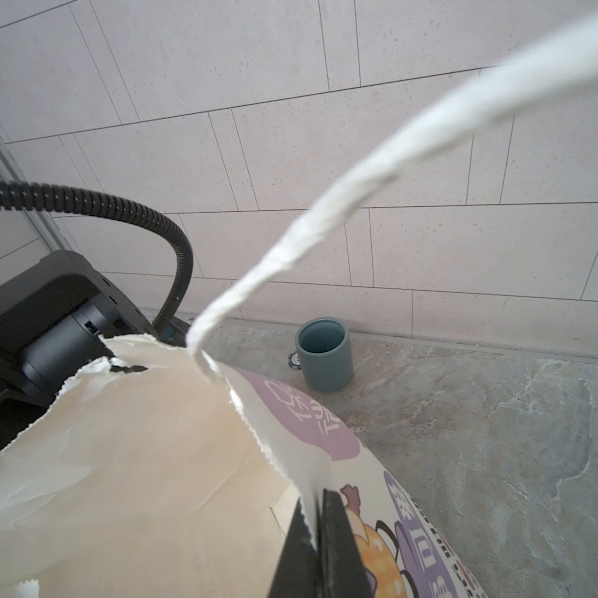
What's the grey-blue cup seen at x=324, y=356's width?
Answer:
Just about 7.0 cm.
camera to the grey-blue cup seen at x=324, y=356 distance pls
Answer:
I'd estimate 43.9 cm.
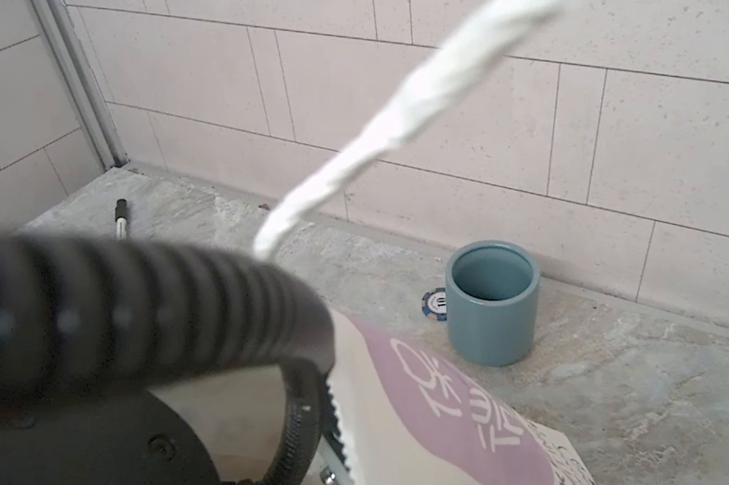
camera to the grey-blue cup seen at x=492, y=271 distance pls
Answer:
I'd estimate 48.6 cm.
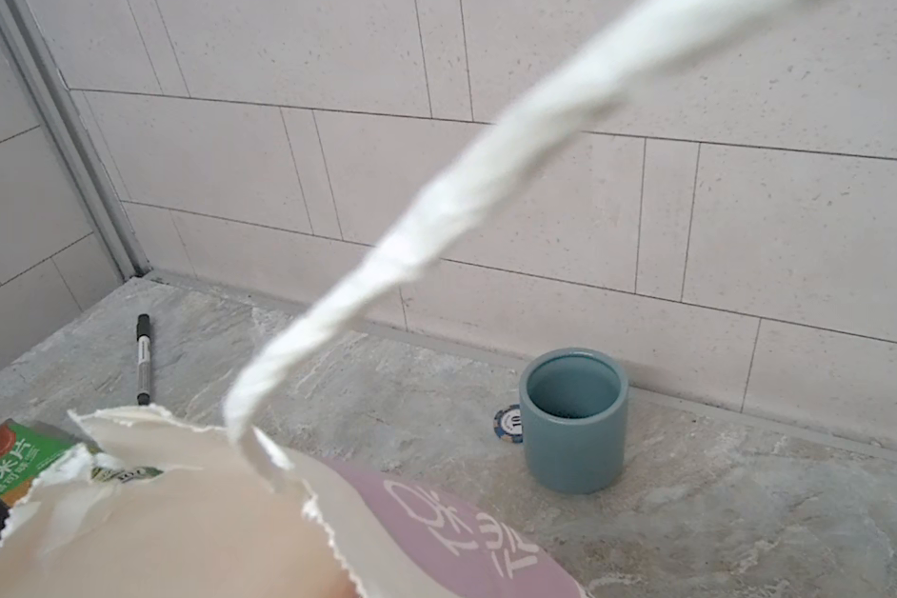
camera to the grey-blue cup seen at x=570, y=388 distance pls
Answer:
I'd estimate 48.1 cm.
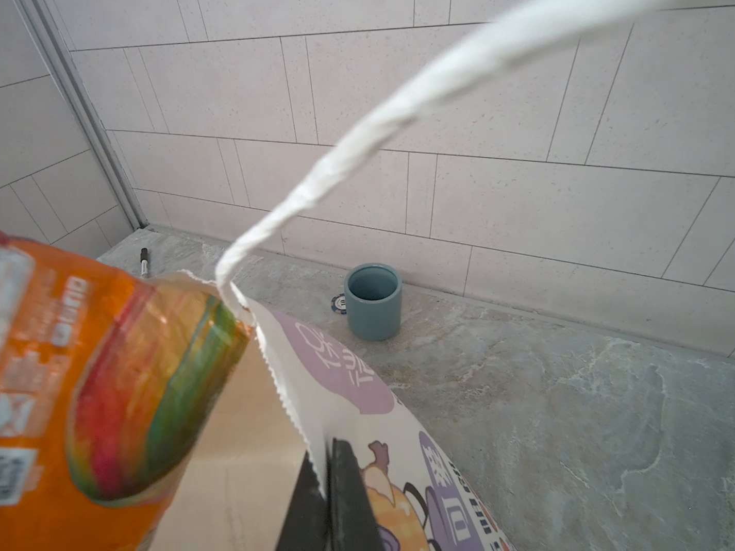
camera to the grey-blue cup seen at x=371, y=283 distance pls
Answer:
I'd estimate 48.8 cm.
